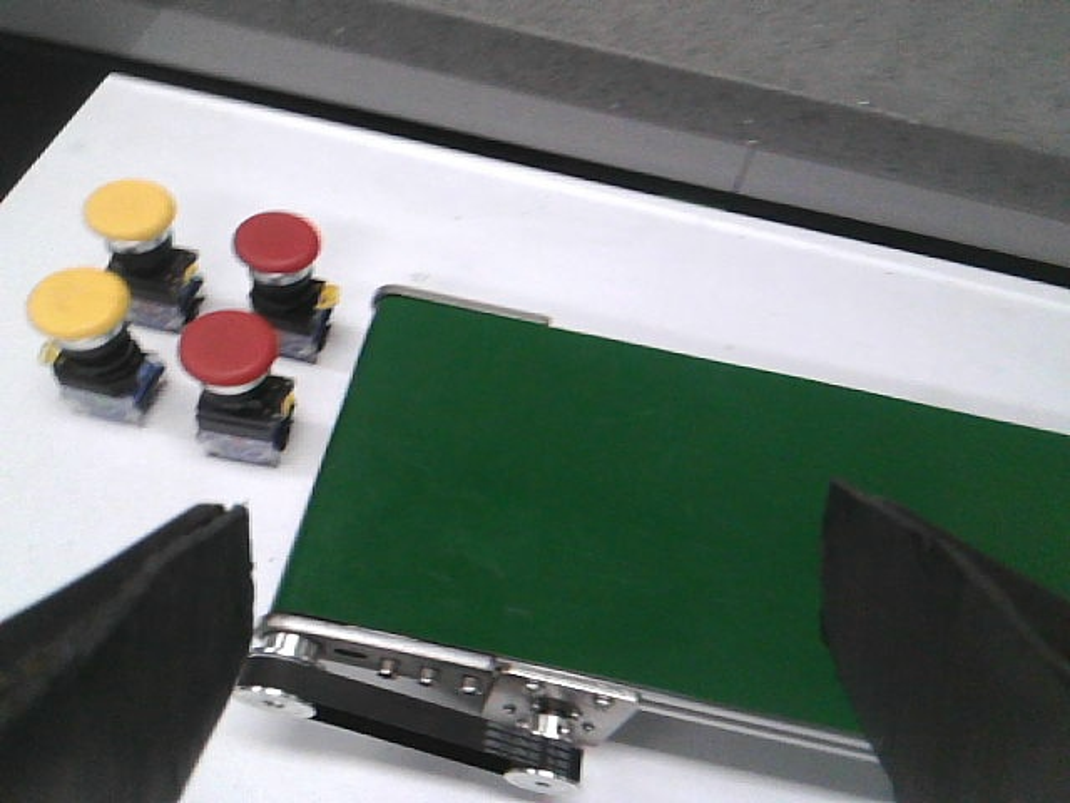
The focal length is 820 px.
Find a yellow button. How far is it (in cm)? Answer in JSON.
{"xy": [131, 209], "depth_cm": 36.7}
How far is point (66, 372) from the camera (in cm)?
35.8
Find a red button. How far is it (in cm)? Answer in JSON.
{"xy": [273, 241], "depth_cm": 36.9}
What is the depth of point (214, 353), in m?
0.328
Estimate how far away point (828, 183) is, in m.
0.518
